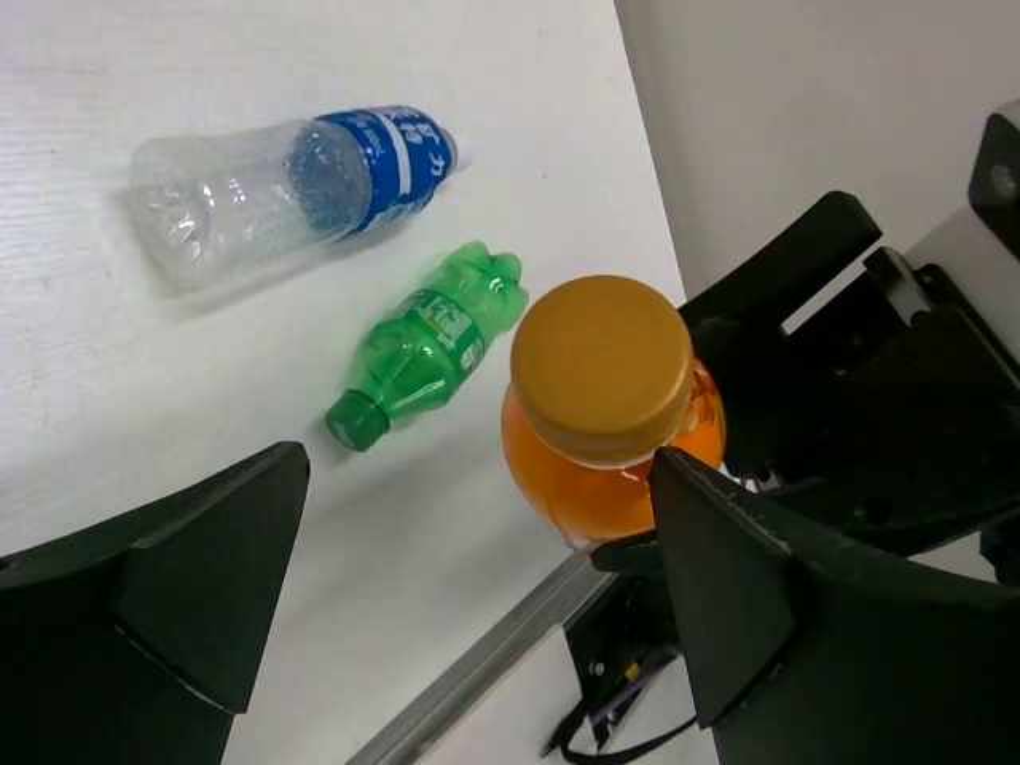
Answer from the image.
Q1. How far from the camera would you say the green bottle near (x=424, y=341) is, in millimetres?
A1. Its depth is about 346 millimetres.

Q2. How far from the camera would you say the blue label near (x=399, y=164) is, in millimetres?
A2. Its depth is about 330 millimetres.

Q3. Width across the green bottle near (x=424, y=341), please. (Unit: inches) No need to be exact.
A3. Looks like 2 inches.

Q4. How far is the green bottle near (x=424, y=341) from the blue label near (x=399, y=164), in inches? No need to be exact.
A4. Best guess: 4 inches.

